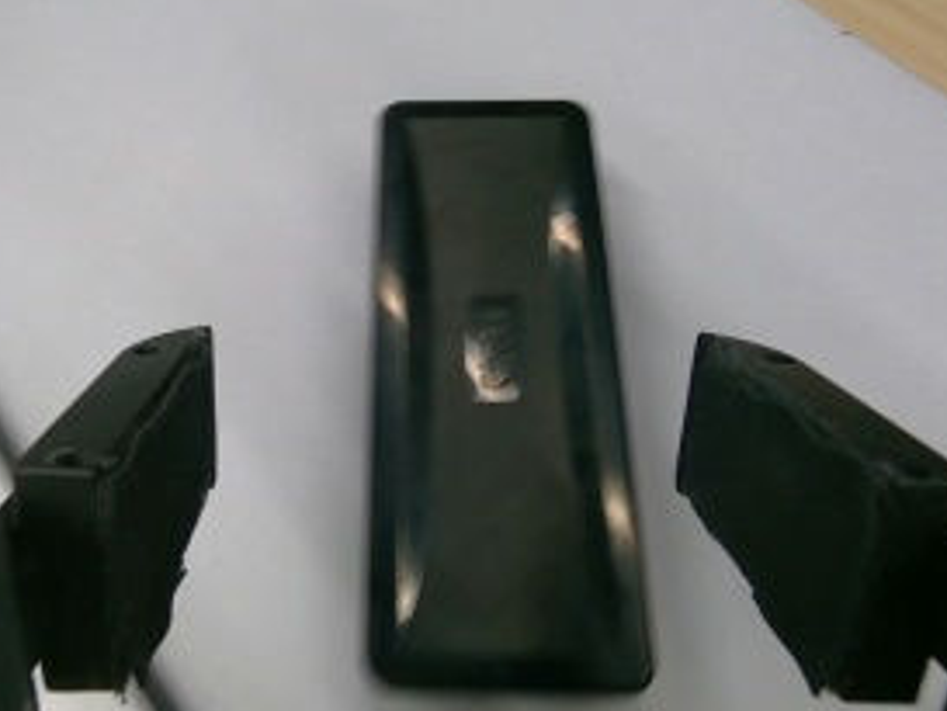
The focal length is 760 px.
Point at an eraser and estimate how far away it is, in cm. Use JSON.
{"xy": [508, 428], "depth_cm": 14.0}
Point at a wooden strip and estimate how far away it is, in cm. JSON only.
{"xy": [920, 12], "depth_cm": 21.7}
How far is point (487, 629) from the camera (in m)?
0.127
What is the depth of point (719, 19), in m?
0.216
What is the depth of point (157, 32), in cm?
22.6
